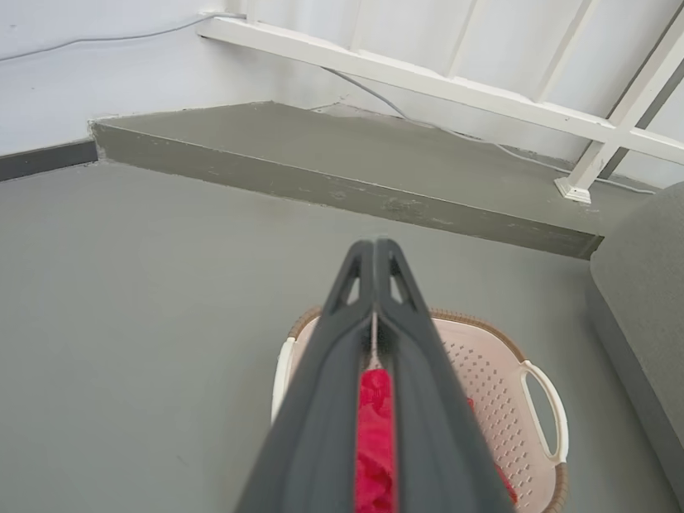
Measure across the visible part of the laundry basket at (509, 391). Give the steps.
True size ≈ 19.9 cm
Edge pixels: (478, 319), (560, 509)
Apparent size = √((560 - 478)² + (509 - 319)²) = 207 px
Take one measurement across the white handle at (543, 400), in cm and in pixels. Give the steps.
True size ≈ 9.7 cm
Edge pixels: (532, 364), (564, 461)
Apparent size = √((564 - 532)² + (461 - 364)²) = 102 px
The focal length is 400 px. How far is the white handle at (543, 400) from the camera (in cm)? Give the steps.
Distance = focal length · true size / apparent size = 400 · 9.7 / 102 = 38.0 cm
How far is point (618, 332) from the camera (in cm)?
59.5
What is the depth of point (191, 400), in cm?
46.6
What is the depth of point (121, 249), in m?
0.596
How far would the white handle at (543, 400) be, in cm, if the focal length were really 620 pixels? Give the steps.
Distance = focal length · true size / apparent size = 620 · 9.7 / 102 = 59.0 cm
